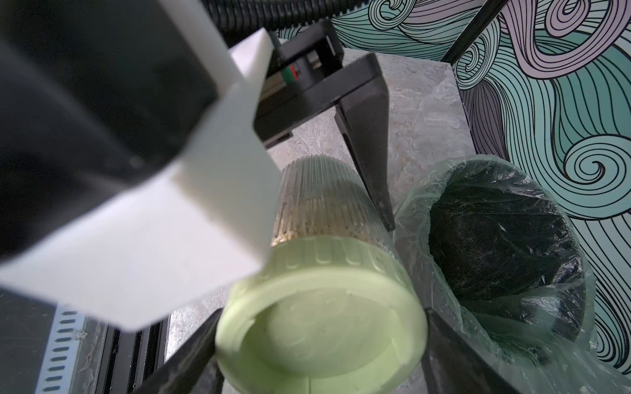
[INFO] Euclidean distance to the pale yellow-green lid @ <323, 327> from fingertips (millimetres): 6
